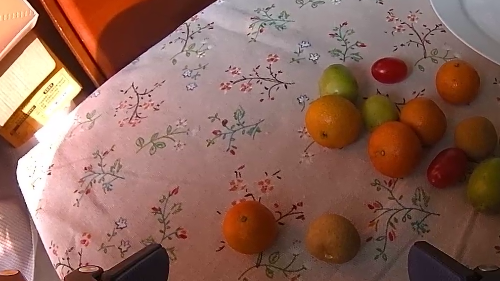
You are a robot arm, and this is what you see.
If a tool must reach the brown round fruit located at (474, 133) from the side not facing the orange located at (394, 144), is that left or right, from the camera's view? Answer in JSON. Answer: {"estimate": "right"}
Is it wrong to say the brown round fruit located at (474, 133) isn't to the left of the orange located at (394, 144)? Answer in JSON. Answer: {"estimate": "no"}
